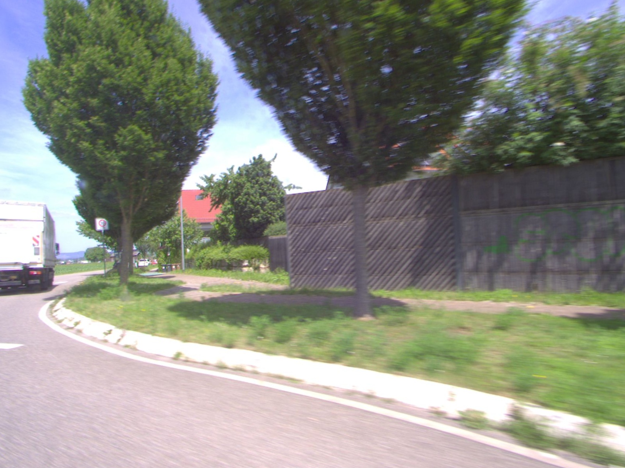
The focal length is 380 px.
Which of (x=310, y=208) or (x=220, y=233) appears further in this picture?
(x=220, y=233)

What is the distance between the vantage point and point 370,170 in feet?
19.7

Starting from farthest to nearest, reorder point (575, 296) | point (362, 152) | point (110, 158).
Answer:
point (110, 158) → point (575, 296) → point (362, 152)

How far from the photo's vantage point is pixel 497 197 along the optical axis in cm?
927

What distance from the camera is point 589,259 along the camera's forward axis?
8456 millimetres

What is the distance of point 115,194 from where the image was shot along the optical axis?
10656mm

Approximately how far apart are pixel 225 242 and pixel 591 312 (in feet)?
80.0

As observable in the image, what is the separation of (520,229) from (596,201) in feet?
5.22

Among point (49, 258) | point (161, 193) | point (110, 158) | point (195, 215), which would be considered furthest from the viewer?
point (195, 215)

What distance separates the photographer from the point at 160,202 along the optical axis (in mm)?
11044

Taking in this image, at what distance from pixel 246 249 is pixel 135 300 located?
11459mm

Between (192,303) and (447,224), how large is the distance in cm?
658

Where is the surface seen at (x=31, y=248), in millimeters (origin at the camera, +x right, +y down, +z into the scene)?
(-11127, 552, 15445)

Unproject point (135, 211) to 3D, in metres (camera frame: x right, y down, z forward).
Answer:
(-4.95, -0.60, 10.89)

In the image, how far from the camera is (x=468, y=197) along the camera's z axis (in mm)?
9591

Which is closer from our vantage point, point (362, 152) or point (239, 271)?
point (362, 152)

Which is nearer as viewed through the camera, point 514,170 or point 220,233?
point 514,170

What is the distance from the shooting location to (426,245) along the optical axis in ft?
33.0

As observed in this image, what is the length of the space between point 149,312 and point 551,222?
352 inches

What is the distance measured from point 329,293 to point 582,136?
6886 millimetres

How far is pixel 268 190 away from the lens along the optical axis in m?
21.9

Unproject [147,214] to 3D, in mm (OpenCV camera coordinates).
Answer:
(-4859, -540, 11424)

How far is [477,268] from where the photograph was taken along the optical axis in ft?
31.1
